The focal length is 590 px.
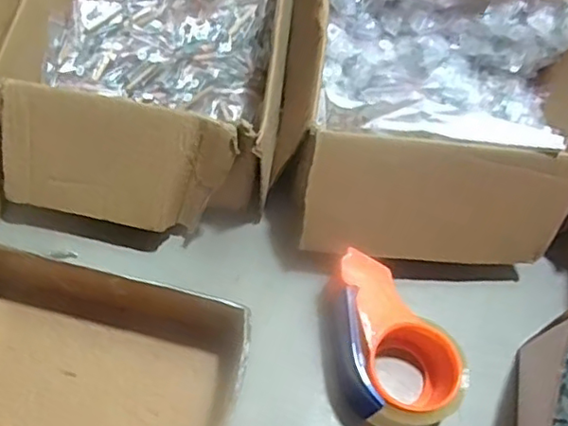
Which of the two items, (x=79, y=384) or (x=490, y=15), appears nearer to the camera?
(x=79, y=384)

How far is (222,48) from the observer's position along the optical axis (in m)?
0.681

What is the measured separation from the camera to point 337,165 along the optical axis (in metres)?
0.545

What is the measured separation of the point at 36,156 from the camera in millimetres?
554

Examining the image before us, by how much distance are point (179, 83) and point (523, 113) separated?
362 millimetres

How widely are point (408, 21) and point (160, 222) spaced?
1.092ft

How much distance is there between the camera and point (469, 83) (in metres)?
0.677

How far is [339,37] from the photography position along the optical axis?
65.4 centimetres

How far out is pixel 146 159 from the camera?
0.549 m

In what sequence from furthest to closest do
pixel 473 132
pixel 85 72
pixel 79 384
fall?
pixel 85 72
pixel 473 132
pixel 79 384

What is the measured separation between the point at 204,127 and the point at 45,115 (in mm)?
149

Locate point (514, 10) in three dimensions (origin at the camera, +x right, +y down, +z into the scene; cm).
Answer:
(21.4, -18.5, 65.3)

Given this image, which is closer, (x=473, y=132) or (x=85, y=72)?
(x=473, y=132)

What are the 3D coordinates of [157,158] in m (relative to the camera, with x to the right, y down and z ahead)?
(-0.119, -0.047, 0.547)

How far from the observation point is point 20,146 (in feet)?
1.800

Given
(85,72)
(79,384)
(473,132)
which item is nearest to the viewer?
(79,384)

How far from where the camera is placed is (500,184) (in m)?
0.565

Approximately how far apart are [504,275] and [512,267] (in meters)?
0.011

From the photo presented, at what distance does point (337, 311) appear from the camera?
54.6 centimetres

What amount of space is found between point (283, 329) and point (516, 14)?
0.379 metres

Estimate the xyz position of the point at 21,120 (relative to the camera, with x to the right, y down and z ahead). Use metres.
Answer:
(-0.246, -0.084, 0.539)

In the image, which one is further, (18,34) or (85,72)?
(85,72)

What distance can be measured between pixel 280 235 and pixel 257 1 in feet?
0.858
